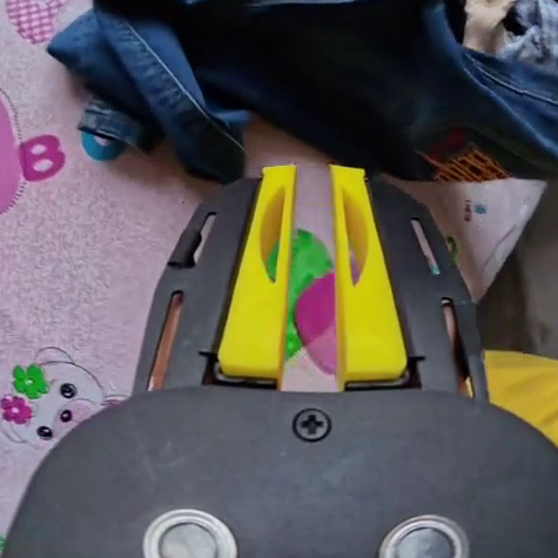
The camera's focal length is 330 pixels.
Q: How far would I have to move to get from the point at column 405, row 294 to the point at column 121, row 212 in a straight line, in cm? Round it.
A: 26 centimeters
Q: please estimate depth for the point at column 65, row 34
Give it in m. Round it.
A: 0.19 meters
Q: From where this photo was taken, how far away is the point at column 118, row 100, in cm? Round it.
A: 22 centimeters
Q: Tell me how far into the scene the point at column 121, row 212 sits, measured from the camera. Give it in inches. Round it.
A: 11 inches
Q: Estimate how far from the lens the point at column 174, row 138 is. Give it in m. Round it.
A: 0.22 meters
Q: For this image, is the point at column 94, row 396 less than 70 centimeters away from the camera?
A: Yes
